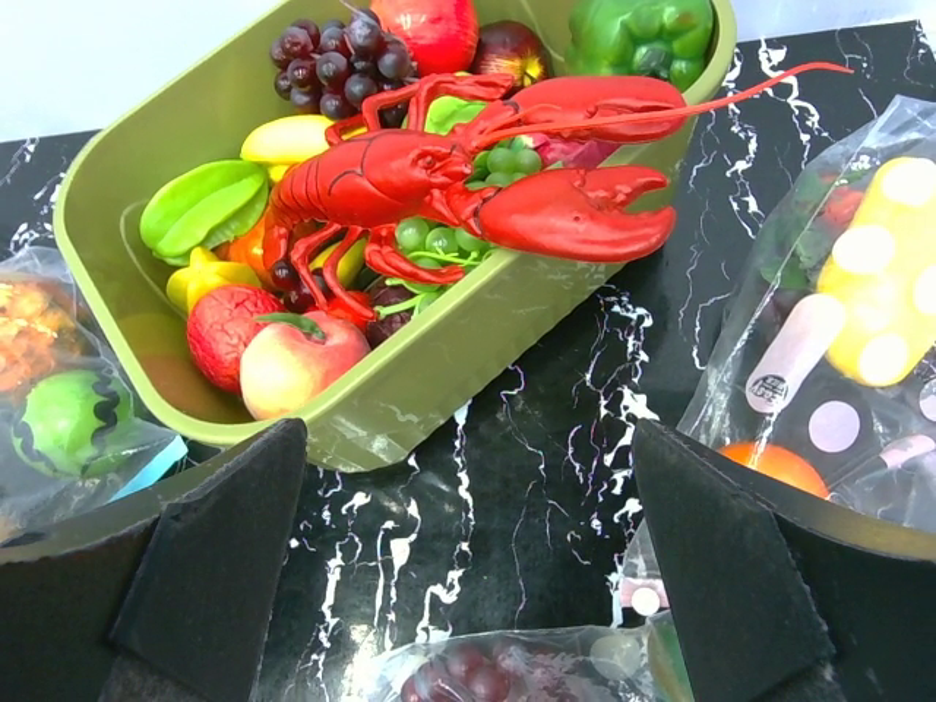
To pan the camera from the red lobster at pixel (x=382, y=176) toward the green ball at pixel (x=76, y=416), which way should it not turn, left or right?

right

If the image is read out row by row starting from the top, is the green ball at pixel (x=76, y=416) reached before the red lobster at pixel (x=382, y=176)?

no

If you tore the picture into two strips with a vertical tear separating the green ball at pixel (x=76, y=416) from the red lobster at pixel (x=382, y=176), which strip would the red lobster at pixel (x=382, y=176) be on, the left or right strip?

right

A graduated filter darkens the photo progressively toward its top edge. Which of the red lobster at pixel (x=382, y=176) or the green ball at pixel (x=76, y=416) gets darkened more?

the red lobster

